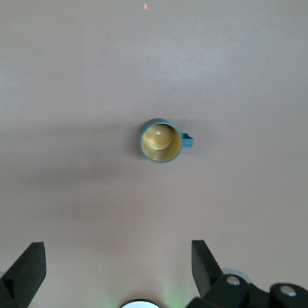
**Question:** distance camera the point at (60, 15)
**Answer:** It's about 50.7 cm away.

**Question:** In this image, is the cup @ (160, 141) over 40 cm away from the camera?
**Answer:** Yes.

**Question:** Please report the distance between the lens and the point at (149, 51).
**Answer:** It's roughly 53.2 cm from the lens.

**Question:** How much distance separates the camera from the point at (247, 144)?
**Answer:** The point at (247, 144) sits about 59.2 cm away.

**Question:** So is the point at (104, 159) further from the camera than 29 cm, would you say?
**Answer:** Yes.

**Question:** Between the point at (224, 277) and the point at (61, 117), which is nearer the lens?
**Answer:** The point at (224, 277).

